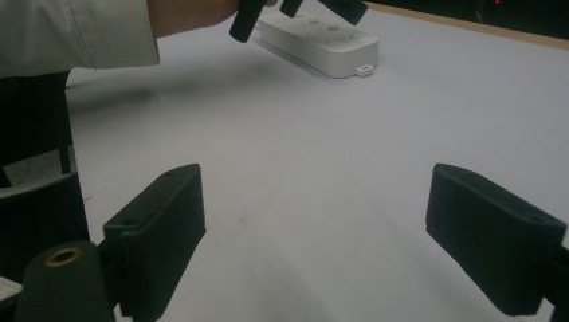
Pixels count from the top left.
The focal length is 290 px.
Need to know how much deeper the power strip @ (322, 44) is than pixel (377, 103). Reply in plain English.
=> The power strip @ (322, 44) is 0.043 meters farther back.
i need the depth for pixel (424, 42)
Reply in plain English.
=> About 0.394 meters.
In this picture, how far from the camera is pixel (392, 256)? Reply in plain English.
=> The depth is 0.162 meters.
